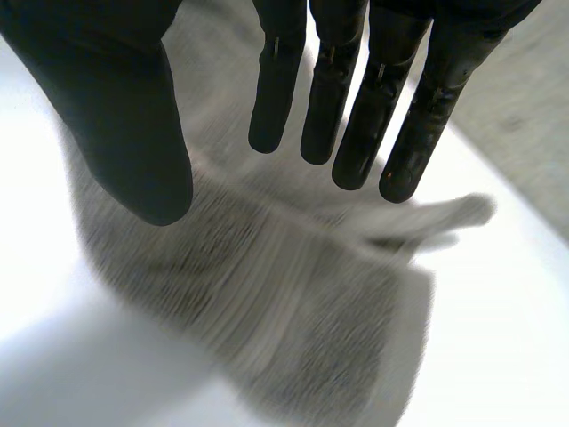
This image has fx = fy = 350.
> The spot at pixel <546, 142> is less than 310 mm from camera, true? Reply YES or NO.
NO
> 230 mm: is the spot at pixel <556, 269> farther than that from the camera? Reply YES or NO.
YES
> How much distance separates the camera from the spot at pixel <508, 75>? Tell me briefly.
About 585 mm.
> Estimate depth: the spot at pixel <533, 68>. Tell me briefly.
562 mm, roughly.
> I want to know how far the spot at pixel <528, 167> is from the camera. Tell me briefly.
Roughly 600 mm from the viewpoint.
> What is the depth value of the spot at pixel <512, 254>? Tell me briefly.
490 mm from the camera.
> So how far away from us is the spot at pixel <565, 276> in this picture? Tell me briefly.
Approximately 519 mm.
